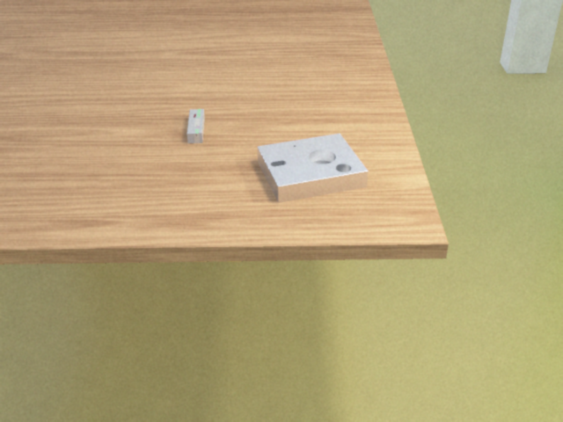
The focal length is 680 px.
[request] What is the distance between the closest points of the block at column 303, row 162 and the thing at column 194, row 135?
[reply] 11.6 centimetres.
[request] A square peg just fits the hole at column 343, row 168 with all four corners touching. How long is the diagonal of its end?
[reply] 2.5 centimetres.
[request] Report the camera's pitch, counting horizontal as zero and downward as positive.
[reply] 36°.
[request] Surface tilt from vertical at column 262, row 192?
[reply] 90°.
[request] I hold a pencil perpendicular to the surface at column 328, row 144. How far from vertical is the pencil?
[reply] 0°.
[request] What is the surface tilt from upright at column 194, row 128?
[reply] 89°.
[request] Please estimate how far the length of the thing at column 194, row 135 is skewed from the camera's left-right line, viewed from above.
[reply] 87°.
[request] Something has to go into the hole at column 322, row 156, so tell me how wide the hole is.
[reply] 4.4 centimetres.
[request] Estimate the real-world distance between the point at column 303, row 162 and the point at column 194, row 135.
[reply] 21.6 centimetres.
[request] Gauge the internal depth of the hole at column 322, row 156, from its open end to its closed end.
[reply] 2.0 centimetres.
